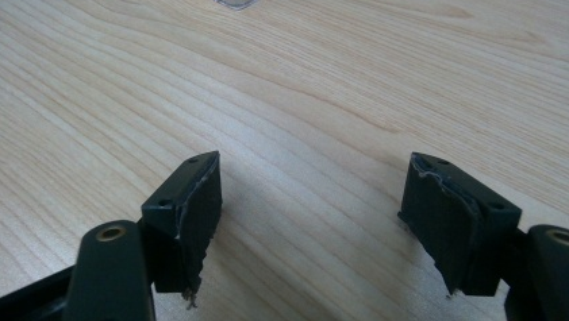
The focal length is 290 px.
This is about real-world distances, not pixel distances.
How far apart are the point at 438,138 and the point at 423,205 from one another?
5.5 cm

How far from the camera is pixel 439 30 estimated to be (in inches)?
6.06

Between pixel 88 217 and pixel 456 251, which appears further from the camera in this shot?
pixel 88 217

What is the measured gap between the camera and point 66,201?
0.108 meters

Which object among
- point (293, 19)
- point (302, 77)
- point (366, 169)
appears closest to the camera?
point (366, 169)

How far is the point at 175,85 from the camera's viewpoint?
135mm

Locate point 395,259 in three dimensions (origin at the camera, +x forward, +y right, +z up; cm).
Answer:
(9.9, 3.7, -3.3)

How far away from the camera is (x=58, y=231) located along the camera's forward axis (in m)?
0.103

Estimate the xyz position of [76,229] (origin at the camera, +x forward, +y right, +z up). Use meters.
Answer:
(0.103, -0.074, -0.025)

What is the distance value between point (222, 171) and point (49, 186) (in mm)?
66

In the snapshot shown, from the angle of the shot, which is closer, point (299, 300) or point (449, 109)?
point (299, 300)

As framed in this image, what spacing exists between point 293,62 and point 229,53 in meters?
0.033

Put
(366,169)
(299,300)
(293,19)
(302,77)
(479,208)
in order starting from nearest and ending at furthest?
1. (479,208)
2. (299,300)
3. (366,169)
4. (302,77)
5. (293,19)

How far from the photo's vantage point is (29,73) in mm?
139

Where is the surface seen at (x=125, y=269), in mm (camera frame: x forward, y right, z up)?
(53, -29, -20)

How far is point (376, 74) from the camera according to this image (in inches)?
5.46

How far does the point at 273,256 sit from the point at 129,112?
89 mm

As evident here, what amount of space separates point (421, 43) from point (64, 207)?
0.174m

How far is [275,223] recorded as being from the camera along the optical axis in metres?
0.105

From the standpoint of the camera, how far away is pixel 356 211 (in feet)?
0.351

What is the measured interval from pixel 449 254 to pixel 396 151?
58 mm

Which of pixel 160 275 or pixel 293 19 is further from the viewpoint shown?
pixel 293 19

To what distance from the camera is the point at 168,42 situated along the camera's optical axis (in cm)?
15.0
